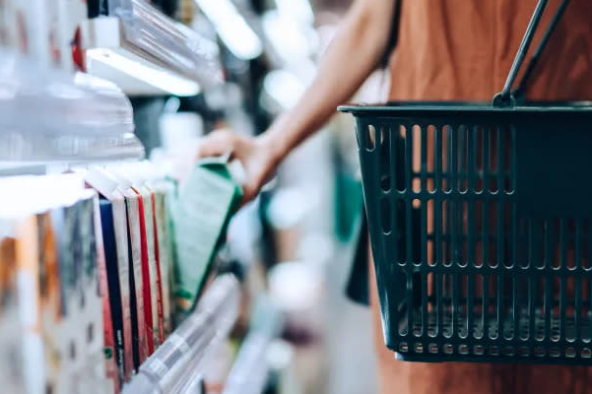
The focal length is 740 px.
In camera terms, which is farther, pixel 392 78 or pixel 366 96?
pixel 366 96

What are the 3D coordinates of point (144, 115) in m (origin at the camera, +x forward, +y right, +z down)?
(1.65, -0.34, -0.18)

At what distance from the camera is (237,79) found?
3.12 m

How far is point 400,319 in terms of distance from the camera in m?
0.94

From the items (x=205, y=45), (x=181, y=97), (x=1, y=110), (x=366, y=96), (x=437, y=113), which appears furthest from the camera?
(x=366, y=96)

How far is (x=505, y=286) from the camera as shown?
1.13 metres

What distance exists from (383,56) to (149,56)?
46cm

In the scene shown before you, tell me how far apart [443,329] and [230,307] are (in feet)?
2.42

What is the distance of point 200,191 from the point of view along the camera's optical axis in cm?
123

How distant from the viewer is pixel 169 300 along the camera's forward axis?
1.25 m

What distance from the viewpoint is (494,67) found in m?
1.16

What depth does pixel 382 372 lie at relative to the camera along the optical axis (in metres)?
1.29

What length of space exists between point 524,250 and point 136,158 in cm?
61

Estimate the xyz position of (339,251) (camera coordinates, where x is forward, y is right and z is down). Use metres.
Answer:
(9.41, 0.55, 0.69)

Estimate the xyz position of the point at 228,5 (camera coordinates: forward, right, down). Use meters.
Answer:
(2.45, -0.23, -0.64)

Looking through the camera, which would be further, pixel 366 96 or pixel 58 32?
pixel 366 96

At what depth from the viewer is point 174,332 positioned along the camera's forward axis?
122cm

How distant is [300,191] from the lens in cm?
603

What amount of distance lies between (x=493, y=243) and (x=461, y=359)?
305 millimetres

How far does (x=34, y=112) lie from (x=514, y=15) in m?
0.78

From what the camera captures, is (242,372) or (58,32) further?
(242,372)

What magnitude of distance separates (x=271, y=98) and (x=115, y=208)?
10.3ft

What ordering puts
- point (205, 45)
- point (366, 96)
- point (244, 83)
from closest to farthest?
point (205, 45) → point (244, 83) → point (366, 96)
